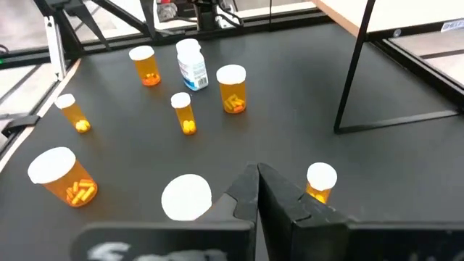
jaw tips to the white bottle forward along the approach axis: 340 mm
jaw tips to the cap located at (321, 176) forward along the approach axis: 99 mm
required lateral move for the cap located at (321, 176): right
